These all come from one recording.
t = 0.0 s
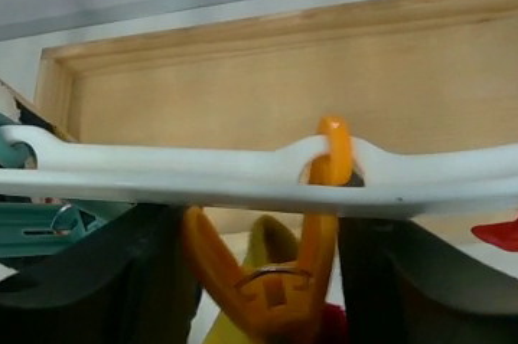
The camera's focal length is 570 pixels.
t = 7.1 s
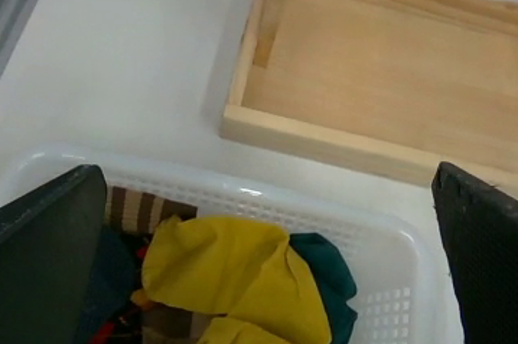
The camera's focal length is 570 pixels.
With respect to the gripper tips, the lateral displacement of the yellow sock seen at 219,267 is 3.4 cm left.
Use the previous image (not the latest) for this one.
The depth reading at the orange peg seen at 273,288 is 12.1 cm.
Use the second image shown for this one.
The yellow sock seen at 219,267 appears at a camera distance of 45.2 cm.
